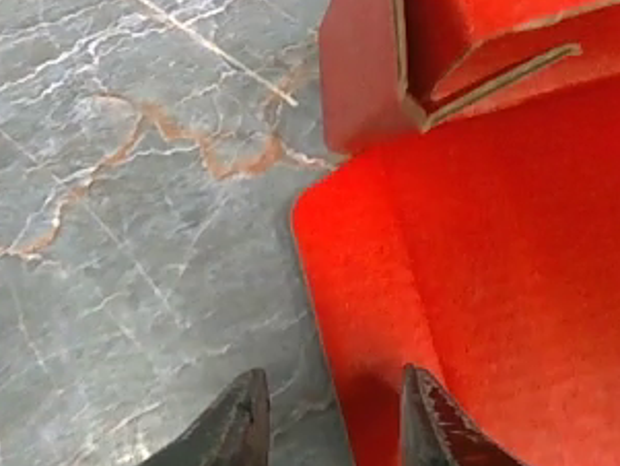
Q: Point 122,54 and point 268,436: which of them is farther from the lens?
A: point 122,54
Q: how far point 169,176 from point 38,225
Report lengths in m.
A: 0.028 m
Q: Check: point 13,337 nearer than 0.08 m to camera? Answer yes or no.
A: no
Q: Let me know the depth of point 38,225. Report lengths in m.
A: 0.166 m
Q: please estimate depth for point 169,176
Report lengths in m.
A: 0.167 m
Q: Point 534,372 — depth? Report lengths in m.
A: 0.155 m
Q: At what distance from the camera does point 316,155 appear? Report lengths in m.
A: 0.168 m
